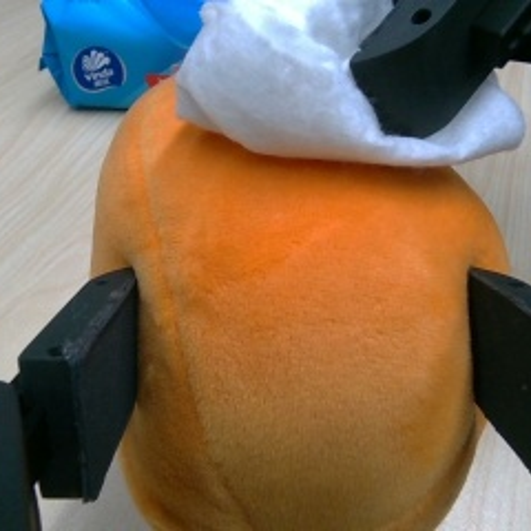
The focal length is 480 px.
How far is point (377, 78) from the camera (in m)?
0.074
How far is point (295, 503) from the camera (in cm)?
7.1
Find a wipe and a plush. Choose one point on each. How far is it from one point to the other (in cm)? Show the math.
Wipe: pixel (271, 94), depth ≈ 7.6 cm
Plush: pixel (306, 425), depth ≈ 6.8 cm
Gap across the image ≈ 5.0 cm
Depth gap = 7.6 − 6.8 = 0.8 cm
Total distance = √(gap across the image² + depth gap²) = √(5.0² + 0.8²) = 5.1 cm
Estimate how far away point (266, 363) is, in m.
0.070
